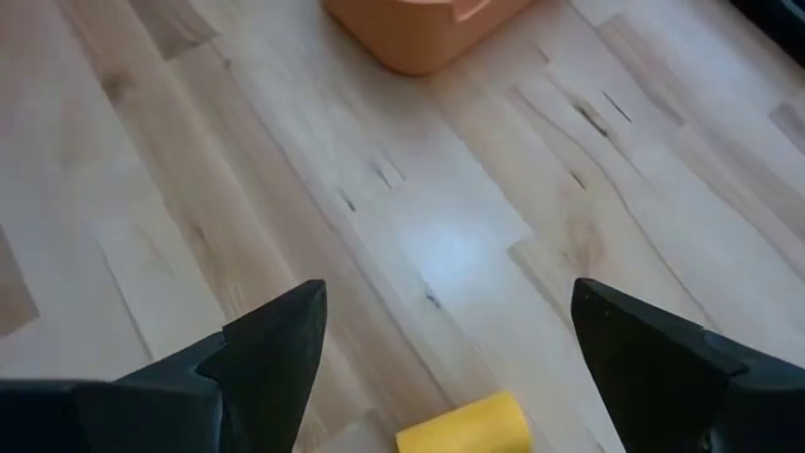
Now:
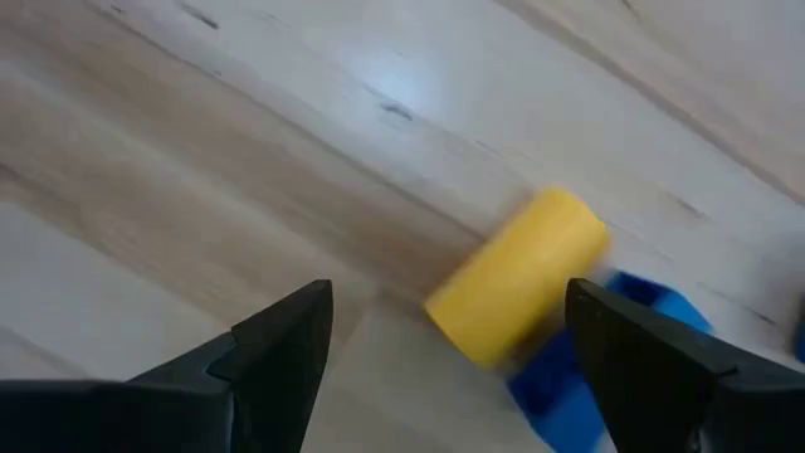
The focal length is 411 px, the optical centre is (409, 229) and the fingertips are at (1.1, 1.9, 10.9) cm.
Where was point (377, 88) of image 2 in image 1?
[427, 283]
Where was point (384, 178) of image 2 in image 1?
[409, 340]
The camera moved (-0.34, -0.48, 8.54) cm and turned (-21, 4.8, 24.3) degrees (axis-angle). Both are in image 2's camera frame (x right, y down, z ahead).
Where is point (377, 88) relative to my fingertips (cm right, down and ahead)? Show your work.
In image 1: (427, 283)
Lens distortion: small
Without the rotation = (427, 283) rotated by (21, -4.8, -24.3) degrees = (382, 130)
Disparity in y = 130 − 88 = 42 px
Pixels from centre = 130 − 229 = -99 px
Depth = (focal length × move down − pixels from centre × move ahead) / disparity = (411 × (-0.48) − (-99) × 8.54) / 42 = (-197.28 − (-845.46)) / 42 = 648.18 / 42 = 15.4 cm
Right of the camera = (x − centre x) × depth / focal length = (377 − 409) × 15.4 / 411 = -1.2 cm
Down from the camera = (y − centre y) × depth / focal length = (88 − 229) × 15.4 / 411 = -5.3 cm
From the fingertips = (right, down, depth) − fingertips = (-1.2, -5.3, 15.4) − (1.1, 1.9, 10.9) = (-2.3, -7.2, 4.5) cm
Between the fingers? no
